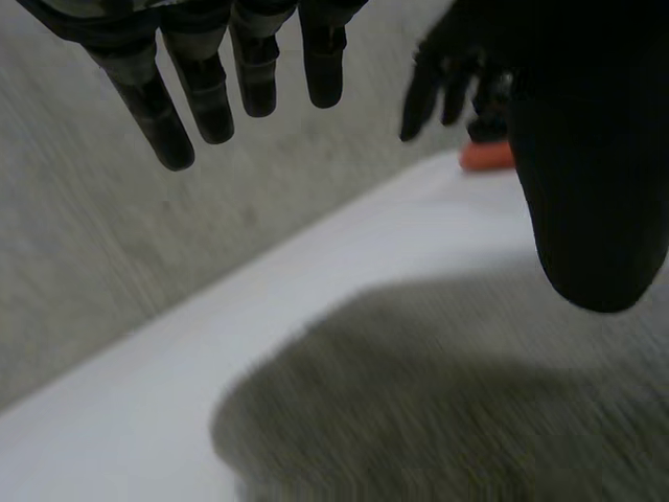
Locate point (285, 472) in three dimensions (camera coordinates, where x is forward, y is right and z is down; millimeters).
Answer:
(231, -28, 123)

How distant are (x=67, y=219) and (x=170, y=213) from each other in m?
0.140

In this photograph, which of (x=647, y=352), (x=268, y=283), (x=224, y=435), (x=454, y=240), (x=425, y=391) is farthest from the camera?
(x=268, y=283)

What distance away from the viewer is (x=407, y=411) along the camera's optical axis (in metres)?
0.234

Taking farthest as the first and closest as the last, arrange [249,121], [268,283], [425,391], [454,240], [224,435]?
1. [249,121]
2. [268,283]
3. [454,240]
4. [224,435]
5. [425,391]

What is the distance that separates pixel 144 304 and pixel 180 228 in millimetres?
131

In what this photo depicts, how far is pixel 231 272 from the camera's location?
70.4cm

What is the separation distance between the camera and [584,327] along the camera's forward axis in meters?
0.236

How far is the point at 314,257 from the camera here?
22.79 inches

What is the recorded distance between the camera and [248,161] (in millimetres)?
709

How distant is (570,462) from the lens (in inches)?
6.64

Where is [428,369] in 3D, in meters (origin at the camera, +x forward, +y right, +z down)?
(0.259, 0.059, 0.073)

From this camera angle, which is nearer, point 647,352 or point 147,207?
point 647,352

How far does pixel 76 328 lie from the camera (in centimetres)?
59.0

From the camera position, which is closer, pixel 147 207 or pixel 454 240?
pixel 454 240

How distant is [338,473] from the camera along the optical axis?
21.4 centimetres

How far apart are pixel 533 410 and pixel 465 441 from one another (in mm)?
37

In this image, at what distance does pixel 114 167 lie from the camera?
0.602 meters

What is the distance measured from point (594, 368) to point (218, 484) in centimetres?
22.0

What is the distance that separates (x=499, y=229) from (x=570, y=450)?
0.864 feet

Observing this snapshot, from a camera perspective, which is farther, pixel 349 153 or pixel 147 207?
pixel 349 153

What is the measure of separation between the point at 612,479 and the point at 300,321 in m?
0.284

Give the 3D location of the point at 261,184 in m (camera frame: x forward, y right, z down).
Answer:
(0.726, -0.130, -0.124)
